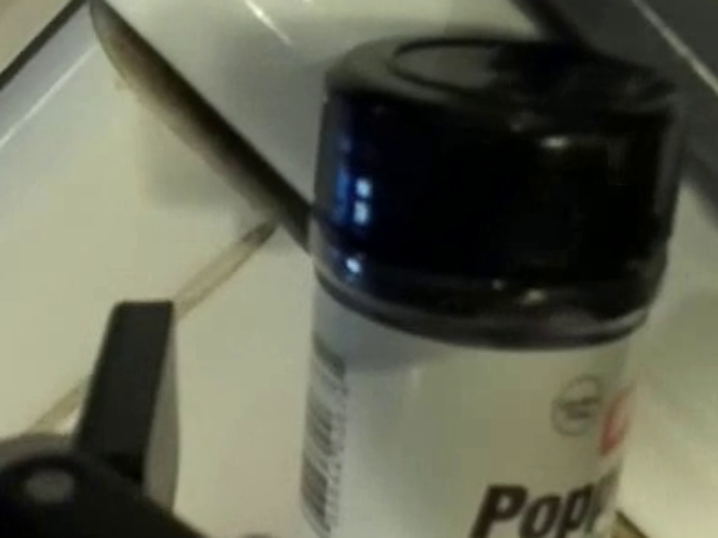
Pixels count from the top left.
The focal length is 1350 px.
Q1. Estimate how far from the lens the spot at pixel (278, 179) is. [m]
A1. Roughly 0.202 m from the viewpoint.

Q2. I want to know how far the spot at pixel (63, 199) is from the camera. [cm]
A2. Close to 20.0 cm.

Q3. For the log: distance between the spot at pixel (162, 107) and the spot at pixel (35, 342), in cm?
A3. ~4.5 cm

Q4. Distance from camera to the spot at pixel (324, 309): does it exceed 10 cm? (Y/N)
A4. Y

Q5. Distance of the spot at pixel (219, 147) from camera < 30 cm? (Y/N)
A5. Y

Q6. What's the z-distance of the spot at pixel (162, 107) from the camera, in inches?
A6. Depth: 7.6 in.

